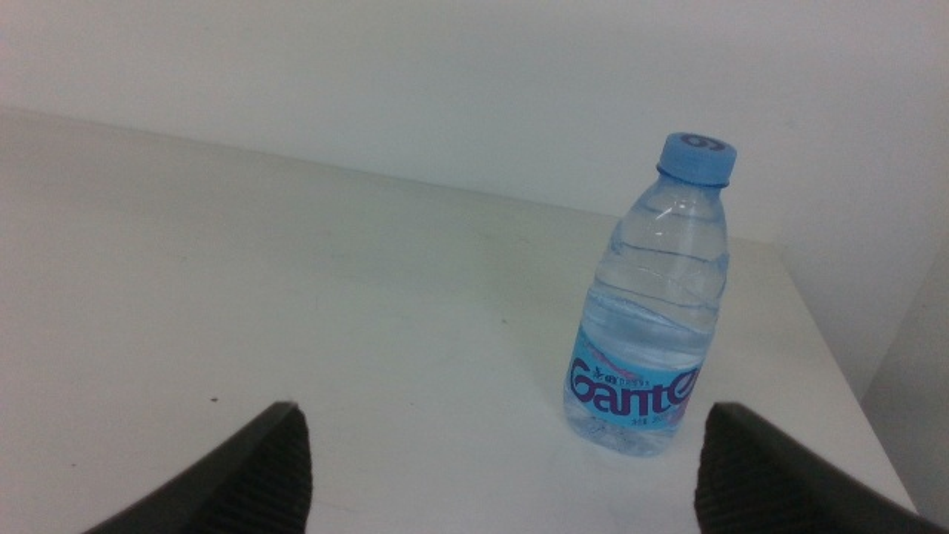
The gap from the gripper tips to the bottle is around 21.2 cm.
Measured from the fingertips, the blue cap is 20.8 cm away.
